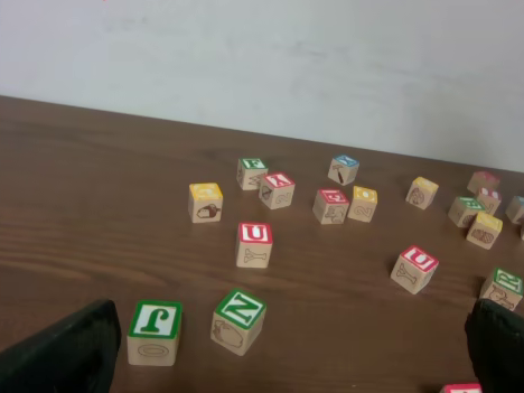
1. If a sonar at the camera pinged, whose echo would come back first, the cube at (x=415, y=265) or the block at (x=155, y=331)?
The block.
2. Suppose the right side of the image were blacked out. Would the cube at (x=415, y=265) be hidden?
Yes.
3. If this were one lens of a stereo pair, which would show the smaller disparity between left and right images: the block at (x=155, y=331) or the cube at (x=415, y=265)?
The cube.
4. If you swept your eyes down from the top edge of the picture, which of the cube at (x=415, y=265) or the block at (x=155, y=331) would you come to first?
The cube.
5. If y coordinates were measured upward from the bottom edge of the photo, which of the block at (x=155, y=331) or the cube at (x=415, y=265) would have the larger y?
The cube.
